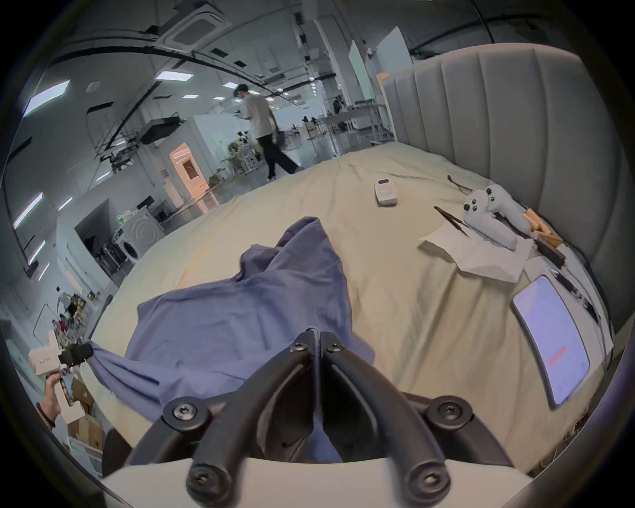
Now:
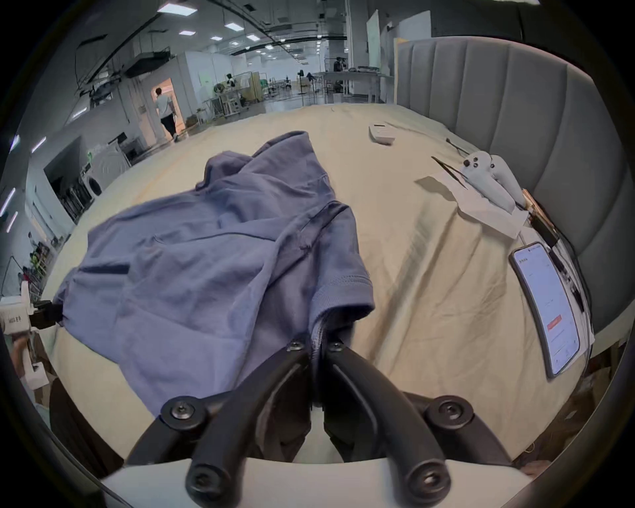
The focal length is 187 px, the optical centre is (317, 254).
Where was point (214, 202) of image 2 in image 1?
[252, 293]
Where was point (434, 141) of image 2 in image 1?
[436, 184]
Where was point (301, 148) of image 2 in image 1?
[316, 235]
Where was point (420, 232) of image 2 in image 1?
[419, 306]
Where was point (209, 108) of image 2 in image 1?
[228, 167]
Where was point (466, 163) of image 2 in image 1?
[466, 207]
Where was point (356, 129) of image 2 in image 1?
[363, 192]
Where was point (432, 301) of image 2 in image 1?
[428, 367]
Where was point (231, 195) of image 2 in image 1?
[265, 291]
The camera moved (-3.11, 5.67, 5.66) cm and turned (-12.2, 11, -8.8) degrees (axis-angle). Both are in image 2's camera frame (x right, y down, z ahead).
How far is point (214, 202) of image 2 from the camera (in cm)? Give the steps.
In image 1: (252, 293)
Lens distortion: too large to triangulate
Depth ≈ 22.9 cm
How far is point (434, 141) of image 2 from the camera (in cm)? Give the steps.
In image 1: (436, 184)
Lens distortion: too large to triangulate
Depth ≈ 34.6 cm
